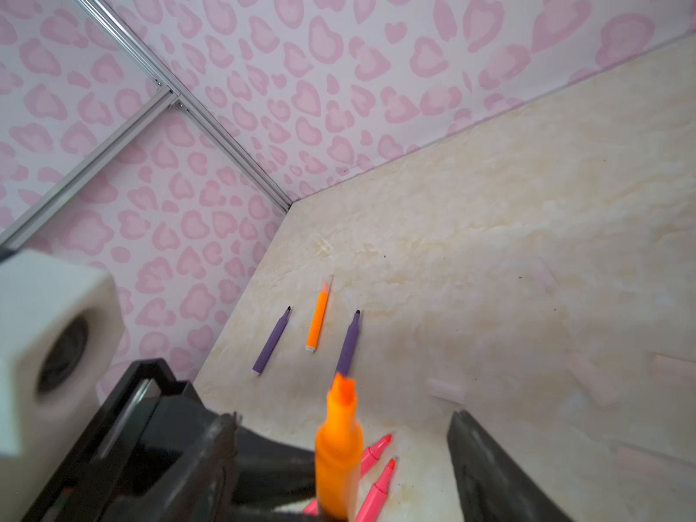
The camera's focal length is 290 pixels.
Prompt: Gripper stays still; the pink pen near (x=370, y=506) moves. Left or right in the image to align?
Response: left

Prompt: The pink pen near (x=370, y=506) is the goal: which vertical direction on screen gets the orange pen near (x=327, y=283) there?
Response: down

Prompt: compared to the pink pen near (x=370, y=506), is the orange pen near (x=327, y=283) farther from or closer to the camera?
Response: farther

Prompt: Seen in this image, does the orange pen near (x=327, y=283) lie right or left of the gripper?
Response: left

